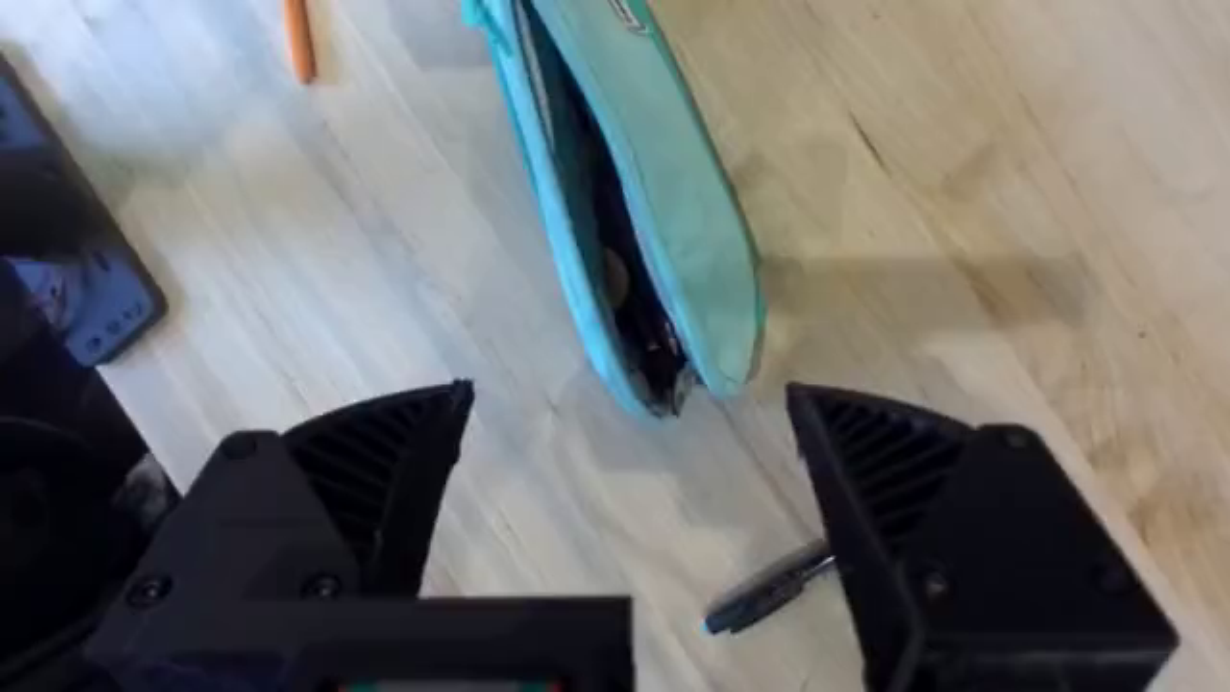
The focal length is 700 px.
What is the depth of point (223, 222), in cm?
41.3
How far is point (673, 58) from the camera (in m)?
0.332
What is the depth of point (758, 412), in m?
0.366
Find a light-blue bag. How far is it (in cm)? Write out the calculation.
Pixel: (642, 218)
Opposite edges: (542, 217), (716, 157)
Apparent size = √((716 − 542)² + (217 − 157)²) = 184 px
Actual size ≈ 7.8 cm
Depth = focal length × actual size ÷ apparent size = 700 × 7.8 ÷ 184 = 29.7 cm
